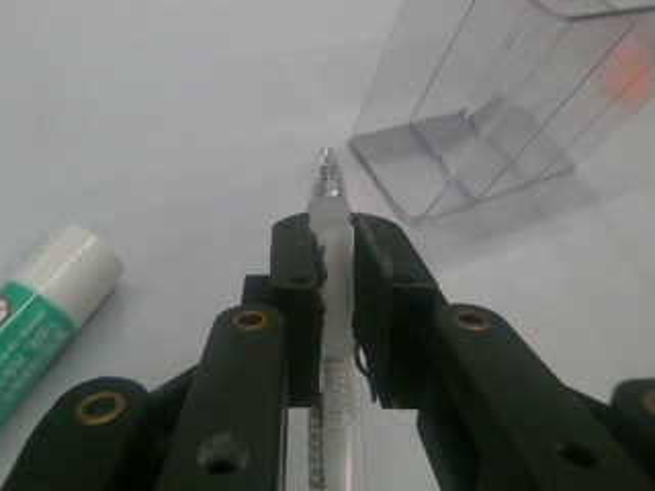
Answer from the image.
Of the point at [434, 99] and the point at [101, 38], the point at [101, 38] is lower.
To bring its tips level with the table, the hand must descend 0.06 meters.
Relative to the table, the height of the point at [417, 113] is 0.04 meters.
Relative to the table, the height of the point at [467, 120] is 0.06 meters.
